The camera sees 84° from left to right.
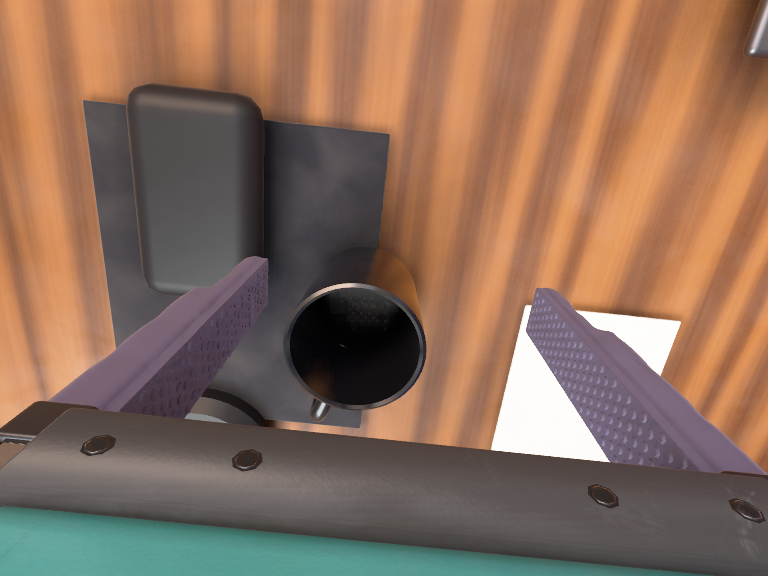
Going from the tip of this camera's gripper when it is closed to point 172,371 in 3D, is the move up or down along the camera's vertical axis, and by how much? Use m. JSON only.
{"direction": "down", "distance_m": 0.019}

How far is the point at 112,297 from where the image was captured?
354 mm

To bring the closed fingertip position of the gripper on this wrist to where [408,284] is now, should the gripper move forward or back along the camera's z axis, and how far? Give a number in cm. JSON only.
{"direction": "forward", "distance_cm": 8.7}

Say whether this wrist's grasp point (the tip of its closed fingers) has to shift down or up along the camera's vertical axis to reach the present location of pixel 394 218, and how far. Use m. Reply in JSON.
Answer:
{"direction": "up", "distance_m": 0.058}

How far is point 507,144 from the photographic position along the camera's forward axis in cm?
31.0

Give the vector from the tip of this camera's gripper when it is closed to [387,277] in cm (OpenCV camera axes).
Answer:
(-0.6, -1.0, 6.3)

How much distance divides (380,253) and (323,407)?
0.118 metres

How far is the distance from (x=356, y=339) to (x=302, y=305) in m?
0.113

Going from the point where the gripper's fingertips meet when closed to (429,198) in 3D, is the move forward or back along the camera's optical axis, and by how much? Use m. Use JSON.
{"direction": "forward", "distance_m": 0.117}

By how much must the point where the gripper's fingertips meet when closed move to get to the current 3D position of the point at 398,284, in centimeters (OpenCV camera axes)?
(0.1, -0.6, 6.3)

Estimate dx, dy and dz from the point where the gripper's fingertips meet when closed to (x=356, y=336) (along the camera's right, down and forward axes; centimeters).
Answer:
(-3.1, 3.7, 14.7)

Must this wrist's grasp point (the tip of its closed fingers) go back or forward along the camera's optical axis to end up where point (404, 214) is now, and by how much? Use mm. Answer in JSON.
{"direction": "forward", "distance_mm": 122}

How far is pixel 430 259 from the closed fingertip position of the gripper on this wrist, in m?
0.140

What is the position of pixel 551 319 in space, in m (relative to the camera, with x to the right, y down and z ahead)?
(0.072, 0.014, 0.183)

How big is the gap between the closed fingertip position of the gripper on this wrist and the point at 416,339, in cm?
8.3

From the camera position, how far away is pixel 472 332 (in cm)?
36.4

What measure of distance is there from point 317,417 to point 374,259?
0.116 meters

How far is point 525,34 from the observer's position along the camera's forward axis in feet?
0.937

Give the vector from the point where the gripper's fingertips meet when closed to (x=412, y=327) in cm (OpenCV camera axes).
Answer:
(1.3, 2.5, 10.4)

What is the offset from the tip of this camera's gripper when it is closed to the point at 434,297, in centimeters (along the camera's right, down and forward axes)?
(3.4, 0.4, 14.6)
